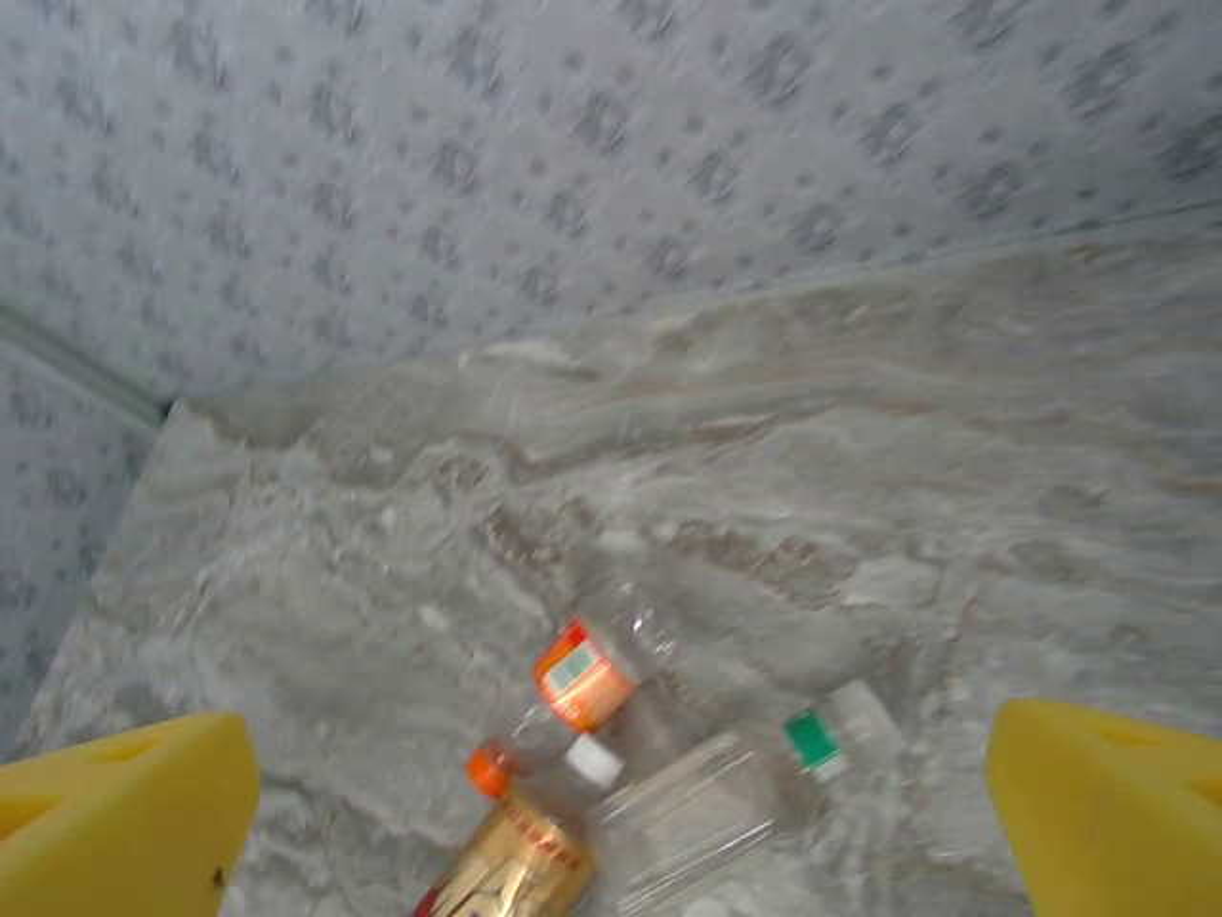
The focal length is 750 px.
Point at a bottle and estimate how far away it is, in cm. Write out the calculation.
Position in the image: (745, 788)
Opposite edges: (711, 740), (768, 842)
Apparent size = √((768 - 711)² + (842 - 740)²) = 117 px
Physical size ≈ 6.3 cm
Depth = focal length · physical size / apparent size = 750 · 6.3 / 117 = 40.4 cm
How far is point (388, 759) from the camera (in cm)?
51.0
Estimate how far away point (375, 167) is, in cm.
54.3
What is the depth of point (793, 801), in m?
0.399
